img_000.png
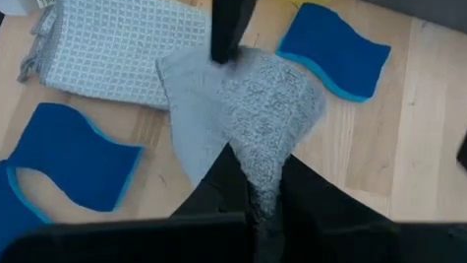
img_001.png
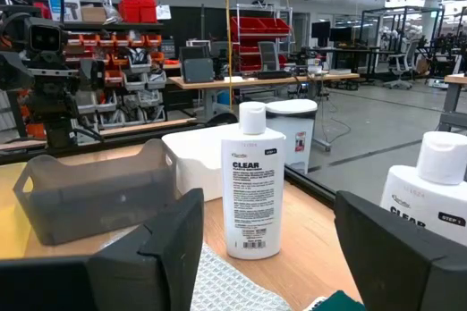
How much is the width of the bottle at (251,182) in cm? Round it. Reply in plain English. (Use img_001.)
7cm wide.
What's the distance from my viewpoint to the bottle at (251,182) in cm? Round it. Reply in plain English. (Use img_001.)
It's 30cm away.
